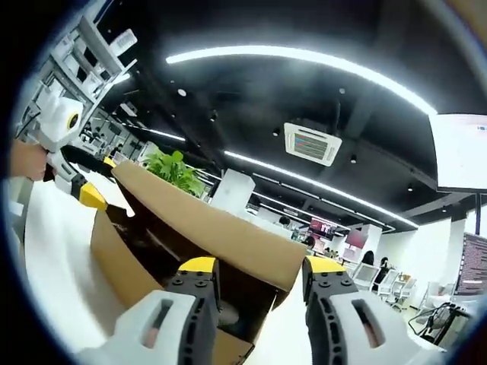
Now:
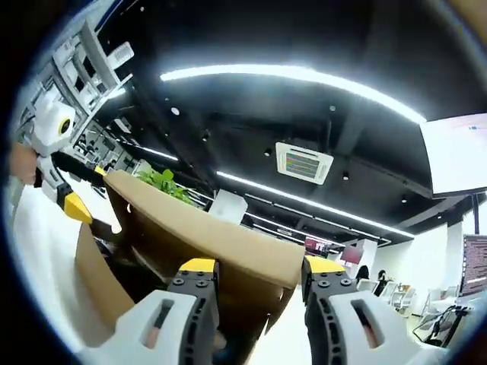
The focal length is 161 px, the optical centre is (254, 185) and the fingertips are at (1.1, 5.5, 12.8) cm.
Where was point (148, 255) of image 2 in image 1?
[162, 239]
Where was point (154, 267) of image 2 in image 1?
[169, 248]
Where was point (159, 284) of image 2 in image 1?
[174, 263]
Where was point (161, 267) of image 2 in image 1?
[175, 249]
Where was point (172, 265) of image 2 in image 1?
[184, 248]
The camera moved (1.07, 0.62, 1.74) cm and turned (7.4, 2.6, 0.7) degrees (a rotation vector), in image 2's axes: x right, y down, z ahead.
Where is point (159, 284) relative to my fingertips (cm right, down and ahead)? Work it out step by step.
Same point in image 1: (174, 263)
Lens distortion: too large to triangulate
Estimated depth ≈ 19.1 cm
Right of the camera ≈ -15.8 cm
Down from the camera ≈ 16.4 cm
From the fingertips = (right, down, depth) − fingertips = (-15.8, 16.4, 19.1) − (1.1, 5.5, 12.8) = (-16.9, 10.9, 6.3) cm
Between the fingers? no
